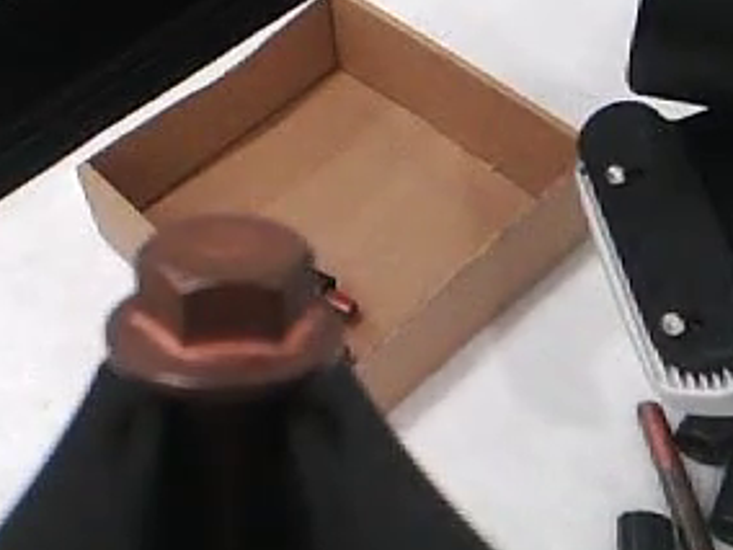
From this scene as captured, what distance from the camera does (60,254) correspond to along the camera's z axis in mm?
545

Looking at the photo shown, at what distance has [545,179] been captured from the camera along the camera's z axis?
528 mm

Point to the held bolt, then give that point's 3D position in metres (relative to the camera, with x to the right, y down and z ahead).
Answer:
[207, 303], at (-0.012, 0.002, 0.100)

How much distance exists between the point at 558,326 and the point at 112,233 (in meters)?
0.183

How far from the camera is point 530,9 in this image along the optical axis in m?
0.610

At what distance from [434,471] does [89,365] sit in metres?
0.143

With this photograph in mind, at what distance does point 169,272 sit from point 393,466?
0.89 inches

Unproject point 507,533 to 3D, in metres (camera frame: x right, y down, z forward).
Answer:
(0.046, 0.087, 0.463)

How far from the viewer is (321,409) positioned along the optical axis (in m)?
0.104

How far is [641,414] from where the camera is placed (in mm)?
480

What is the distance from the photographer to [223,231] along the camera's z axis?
0.105 metres

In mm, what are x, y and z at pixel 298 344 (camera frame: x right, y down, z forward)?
(-6, 6, 104)

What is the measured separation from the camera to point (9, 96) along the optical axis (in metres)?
0.608

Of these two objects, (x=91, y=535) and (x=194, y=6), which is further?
(x=194, y=6)

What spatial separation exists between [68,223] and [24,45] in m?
0.103

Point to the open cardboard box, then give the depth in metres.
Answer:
(473, 275), 0.475 metres

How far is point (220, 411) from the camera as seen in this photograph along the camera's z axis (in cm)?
10.1

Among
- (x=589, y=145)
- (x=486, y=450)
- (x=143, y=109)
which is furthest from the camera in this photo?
(x=143, y=109)

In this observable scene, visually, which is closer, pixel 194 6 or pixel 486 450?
pixel 486 450
